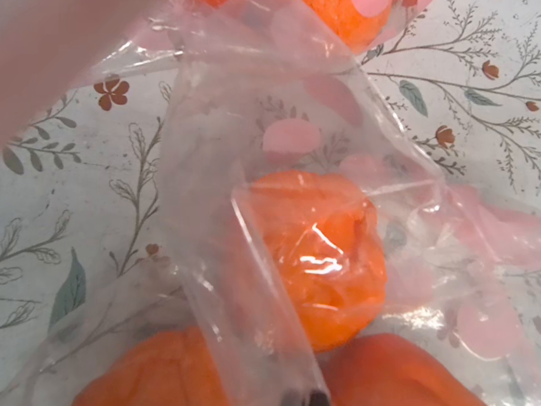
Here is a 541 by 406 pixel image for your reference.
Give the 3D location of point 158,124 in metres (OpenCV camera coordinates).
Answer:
(-0.053, -0.036, 0.208)

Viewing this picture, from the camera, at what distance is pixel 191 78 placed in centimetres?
21.0

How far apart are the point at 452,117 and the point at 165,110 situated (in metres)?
0.154

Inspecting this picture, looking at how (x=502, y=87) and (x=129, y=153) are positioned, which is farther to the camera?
(x=502, y=87)

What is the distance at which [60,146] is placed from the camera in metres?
0.201

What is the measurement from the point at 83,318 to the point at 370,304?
0.390 feet

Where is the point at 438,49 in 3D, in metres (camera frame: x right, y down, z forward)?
(0.098, -0.084, 0.237)

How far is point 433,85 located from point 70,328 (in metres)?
0.211

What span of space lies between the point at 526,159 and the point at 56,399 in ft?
0.826

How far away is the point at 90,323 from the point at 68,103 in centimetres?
9.4

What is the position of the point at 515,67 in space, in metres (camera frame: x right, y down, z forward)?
(0.147, -0.076, 0.241)

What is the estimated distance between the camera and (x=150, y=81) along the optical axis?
0.693ft

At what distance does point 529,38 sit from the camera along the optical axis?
0.247 meters

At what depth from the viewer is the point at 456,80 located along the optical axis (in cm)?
23.4

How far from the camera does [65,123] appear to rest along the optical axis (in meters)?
0.203

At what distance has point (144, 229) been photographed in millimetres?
198

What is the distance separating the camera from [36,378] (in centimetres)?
18.2

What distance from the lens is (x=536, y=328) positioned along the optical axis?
21.1 cm

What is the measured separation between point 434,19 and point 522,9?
64mm
